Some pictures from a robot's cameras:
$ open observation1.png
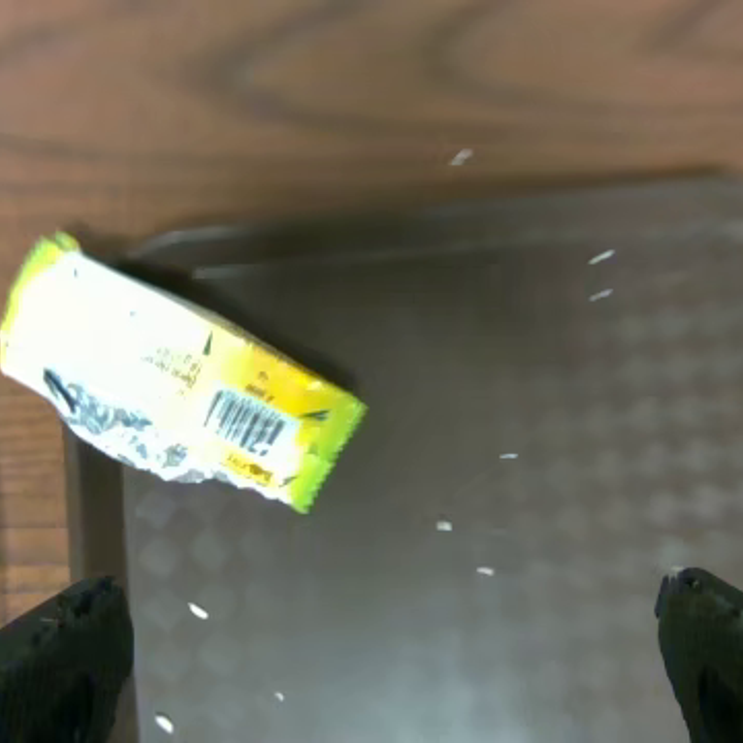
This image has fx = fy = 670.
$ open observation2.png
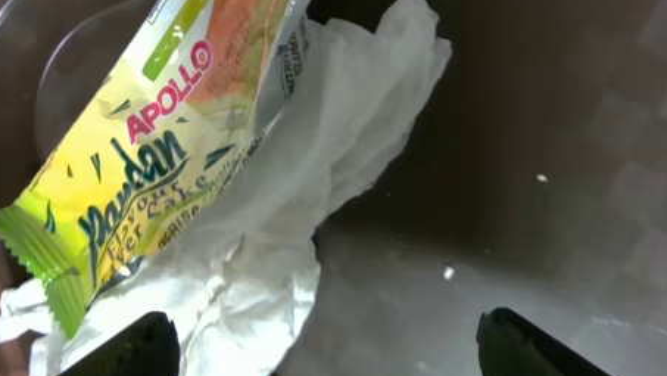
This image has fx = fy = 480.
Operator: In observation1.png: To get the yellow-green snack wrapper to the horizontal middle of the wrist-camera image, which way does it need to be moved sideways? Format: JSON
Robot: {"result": "right"}
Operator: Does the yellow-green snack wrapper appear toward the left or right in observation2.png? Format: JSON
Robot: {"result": "left"}
